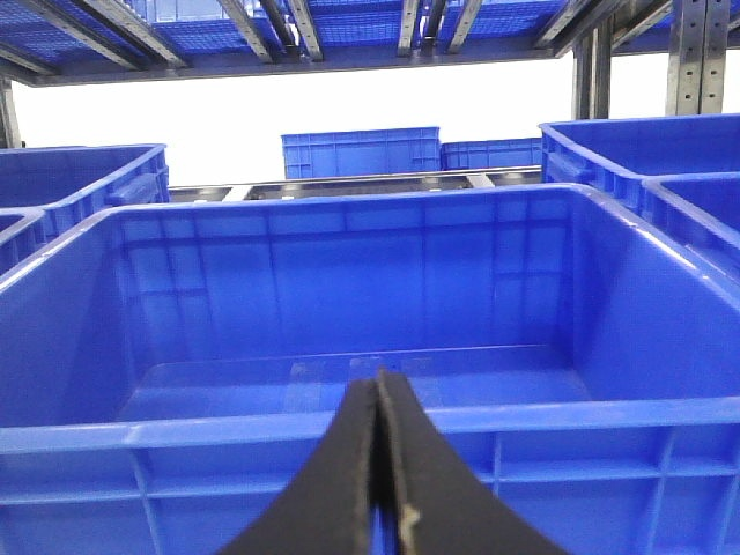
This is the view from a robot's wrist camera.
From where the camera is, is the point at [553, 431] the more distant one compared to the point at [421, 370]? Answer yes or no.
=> no
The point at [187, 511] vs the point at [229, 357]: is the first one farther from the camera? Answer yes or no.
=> no
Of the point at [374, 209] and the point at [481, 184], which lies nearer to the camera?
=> the point at [374, 209]
